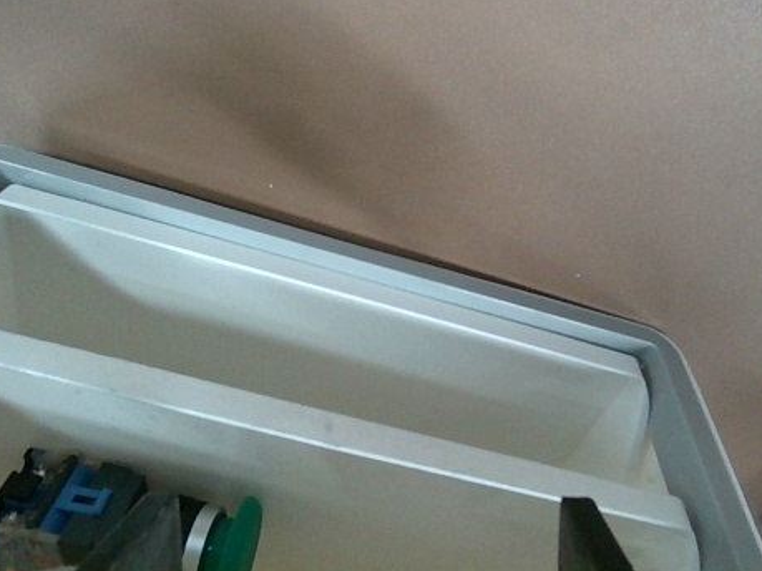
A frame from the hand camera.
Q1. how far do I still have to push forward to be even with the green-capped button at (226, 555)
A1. 29 mm

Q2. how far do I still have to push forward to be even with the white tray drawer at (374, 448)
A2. 28 mm

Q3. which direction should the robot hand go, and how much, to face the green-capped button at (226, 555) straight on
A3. 46 mm to the left / 22 mm down

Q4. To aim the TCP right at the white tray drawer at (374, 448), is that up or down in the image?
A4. Up

